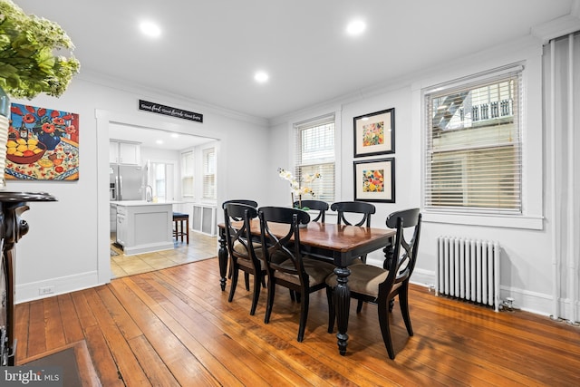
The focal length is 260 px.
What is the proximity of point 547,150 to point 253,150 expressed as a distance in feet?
13.5

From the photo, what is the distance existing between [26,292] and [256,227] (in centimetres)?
251

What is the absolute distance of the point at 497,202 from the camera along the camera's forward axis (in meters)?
2.74

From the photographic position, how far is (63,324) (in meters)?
2.28

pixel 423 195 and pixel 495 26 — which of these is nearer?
pixel 495 26

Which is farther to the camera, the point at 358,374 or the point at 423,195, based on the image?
the point at 423,195

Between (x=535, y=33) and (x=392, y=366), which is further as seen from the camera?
(x=535, y=33)

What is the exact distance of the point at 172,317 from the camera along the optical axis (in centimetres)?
238

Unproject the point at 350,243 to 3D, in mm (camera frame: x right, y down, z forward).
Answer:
(452, 374, 1978)

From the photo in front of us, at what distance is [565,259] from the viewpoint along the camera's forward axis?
237 cm

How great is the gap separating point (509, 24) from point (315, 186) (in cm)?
306

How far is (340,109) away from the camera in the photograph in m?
4.09

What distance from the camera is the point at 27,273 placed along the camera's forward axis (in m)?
2.79

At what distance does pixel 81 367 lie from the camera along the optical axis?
2.80 feet

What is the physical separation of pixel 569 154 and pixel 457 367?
210 cm

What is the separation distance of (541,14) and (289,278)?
9.97ft

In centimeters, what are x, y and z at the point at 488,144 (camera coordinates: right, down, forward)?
(209, -52, 279)

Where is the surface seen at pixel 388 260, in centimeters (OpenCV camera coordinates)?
(90, 62, 242)

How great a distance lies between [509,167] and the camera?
2.67 m

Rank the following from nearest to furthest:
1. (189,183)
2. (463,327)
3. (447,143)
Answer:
1. (463,327)
2. (447,143)
3. (189,183)

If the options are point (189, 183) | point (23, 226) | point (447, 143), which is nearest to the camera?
point (23, 226)

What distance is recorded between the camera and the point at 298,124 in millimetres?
4809

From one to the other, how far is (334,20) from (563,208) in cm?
264
